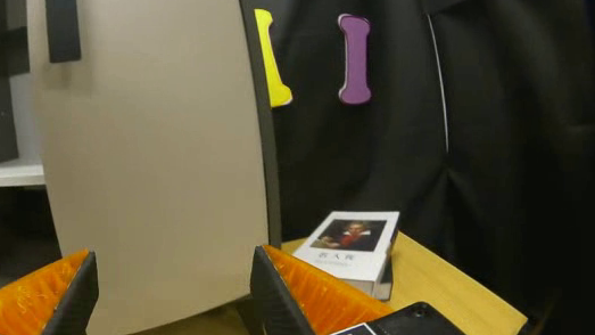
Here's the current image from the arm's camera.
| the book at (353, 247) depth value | 26.5 in |
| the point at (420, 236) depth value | 49.8 in |
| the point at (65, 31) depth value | 10.8 in |
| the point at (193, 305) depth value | 16.7 in |
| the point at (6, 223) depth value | 22.0 in |
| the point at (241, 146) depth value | 16.5 in |
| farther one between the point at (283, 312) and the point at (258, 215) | the point at (258, 215) |
